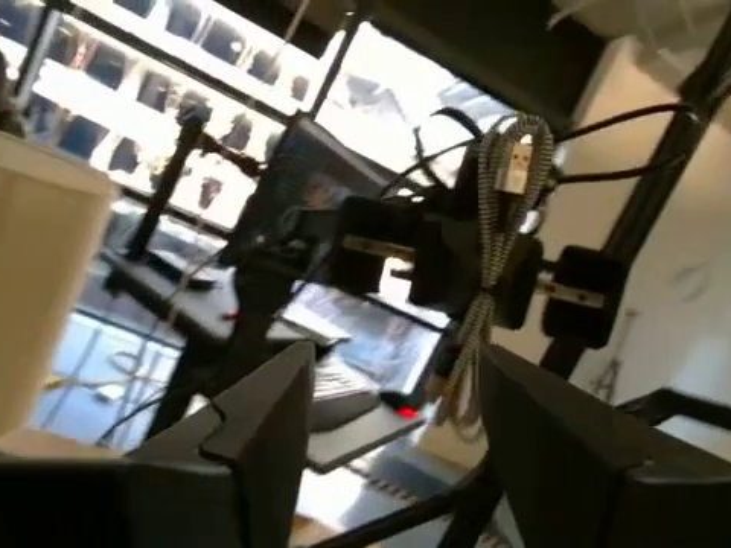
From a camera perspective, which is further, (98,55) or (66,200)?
(98,55)

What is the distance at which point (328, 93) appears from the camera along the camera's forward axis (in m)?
3.285

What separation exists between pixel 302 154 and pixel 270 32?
247.7 cm

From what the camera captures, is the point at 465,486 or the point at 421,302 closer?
the point at 421,302

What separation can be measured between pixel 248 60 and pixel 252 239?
8.220 ft

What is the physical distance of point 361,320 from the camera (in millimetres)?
3673

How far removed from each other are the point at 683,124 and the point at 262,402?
716mm

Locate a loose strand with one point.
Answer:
[457, 373]

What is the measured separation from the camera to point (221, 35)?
3.082 m

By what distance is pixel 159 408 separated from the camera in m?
1.050

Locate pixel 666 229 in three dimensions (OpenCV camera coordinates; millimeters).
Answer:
(2016, -301, 3360)

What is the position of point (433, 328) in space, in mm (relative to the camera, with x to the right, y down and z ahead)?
(515, 415, 3799)

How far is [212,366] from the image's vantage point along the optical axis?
1.007 m

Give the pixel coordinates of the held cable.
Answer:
(494, 213)

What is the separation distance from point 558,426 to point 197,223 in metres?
3.199

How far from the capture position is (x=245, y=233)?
41.76 inches

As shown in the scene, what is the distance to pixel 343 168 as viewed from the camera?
121.4 cm

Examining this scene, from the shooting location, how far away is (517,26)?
11.159 ft

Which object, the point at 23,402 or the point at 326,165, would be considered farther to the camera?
the point at 326,165
